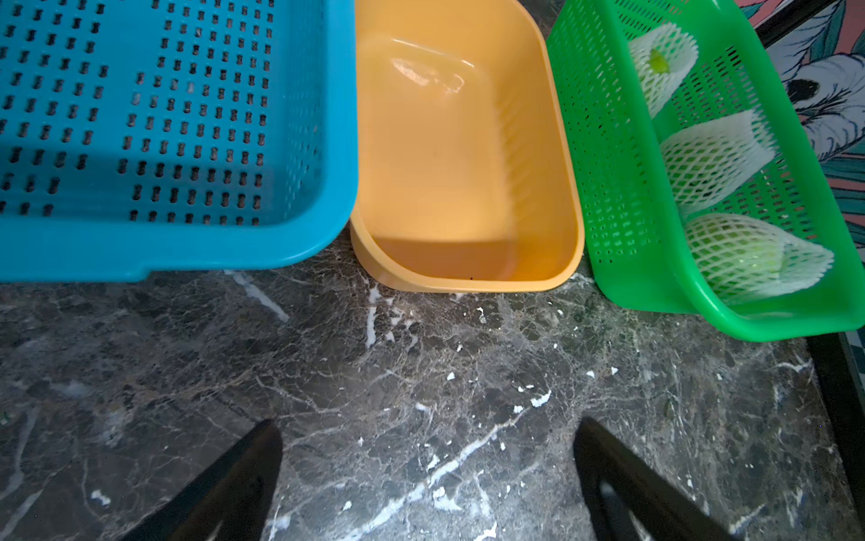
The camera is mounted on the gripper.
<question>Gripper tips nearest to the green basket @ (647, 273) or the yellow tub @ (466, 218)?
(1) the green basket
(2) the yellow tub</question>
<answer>2</answer>
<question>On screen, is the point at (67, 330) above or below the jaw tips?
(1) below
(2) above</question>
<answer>2</answer>
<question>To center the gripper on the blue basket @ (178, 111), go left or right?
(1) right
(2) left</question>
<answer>2</answer>
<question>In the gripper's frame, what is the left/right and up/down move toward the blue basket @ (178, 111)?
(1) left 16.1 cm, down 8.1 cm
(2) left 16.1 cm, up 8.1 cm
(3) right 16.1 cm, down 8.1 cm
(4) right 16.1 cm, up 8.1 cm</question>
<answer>2</answer>
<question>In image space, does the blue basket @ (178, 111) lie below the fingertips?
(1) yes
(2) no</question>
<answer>2</answer>
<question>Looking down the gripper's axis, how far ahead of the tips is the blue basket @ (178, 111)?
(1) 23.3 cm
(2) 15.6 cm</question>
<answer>2</answer>
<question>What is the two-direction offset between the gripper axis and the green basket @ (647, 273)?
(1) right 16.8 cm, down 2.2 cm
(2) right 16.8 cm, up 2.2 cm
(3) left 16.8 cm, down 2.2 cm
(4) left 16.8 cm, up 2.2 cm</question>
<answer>1</answer>
